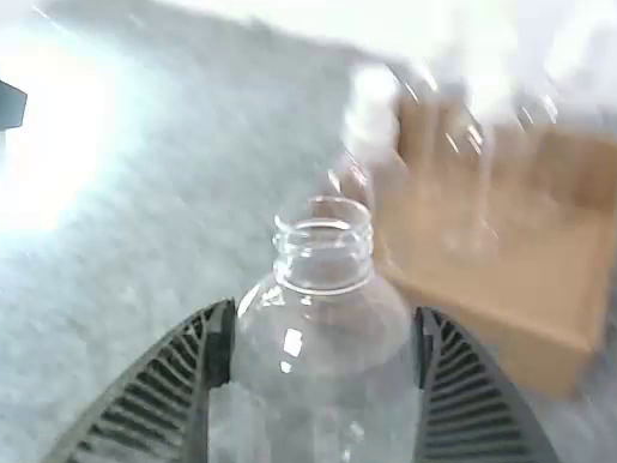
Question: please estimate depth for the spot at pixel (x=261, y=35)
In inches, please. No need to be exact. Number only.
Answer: 22

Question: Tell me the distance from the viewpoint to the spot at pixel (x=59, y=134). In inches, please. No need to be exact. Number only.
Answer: 18

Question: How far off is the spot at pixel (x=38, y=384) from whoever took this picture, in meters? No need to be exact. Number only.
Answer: 0.31

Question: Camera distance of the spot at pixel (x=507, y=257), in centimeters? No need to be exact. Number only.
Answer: 34

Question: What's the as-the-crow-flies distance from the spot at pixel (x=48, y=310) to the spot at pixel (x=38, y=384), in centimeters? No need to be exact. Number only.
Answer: 5

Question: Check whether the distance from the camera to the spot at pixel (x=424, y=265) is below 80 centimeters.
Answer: Yes

